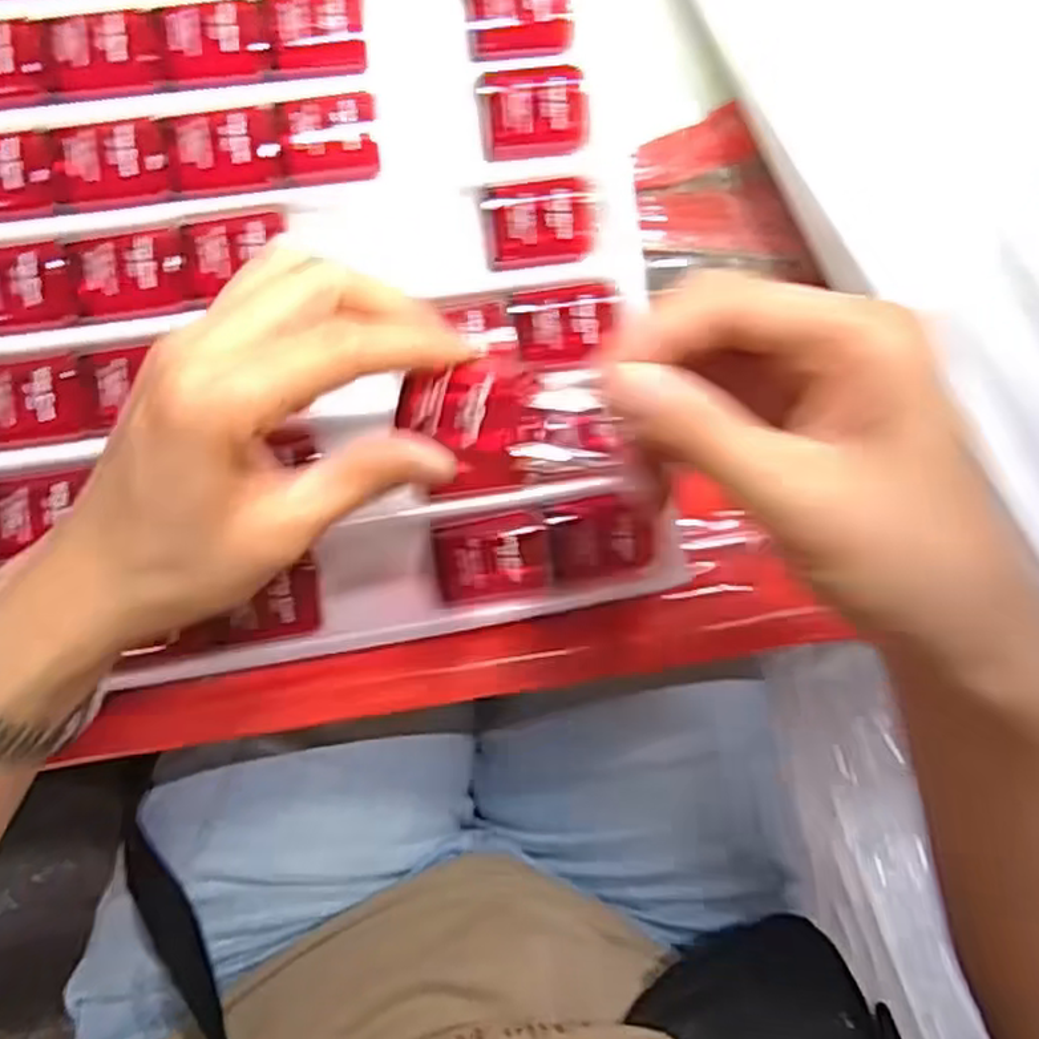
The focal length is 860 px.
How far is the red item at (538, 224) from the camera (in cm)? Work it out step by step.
Edge pixels: (483, 229), (596, 214)
Real size ≈ 4.4 cm
Apparent size = √((596 - 483)² + (229 - 214)²) = 114 px
Depth = focal length · real size / apparent size = 860 · 4.4 / 114 = 33.2 cm
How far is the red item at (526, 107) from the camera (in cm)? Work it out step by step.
Edge pixels: (478, 114), (589, 114)
Real size ≈ 4.3 cm
Apparent size = 589 - 478 = 111 px
Depth = focal length · real size / apparent size = 860 · 4.3 / 111 = 33.3 cm
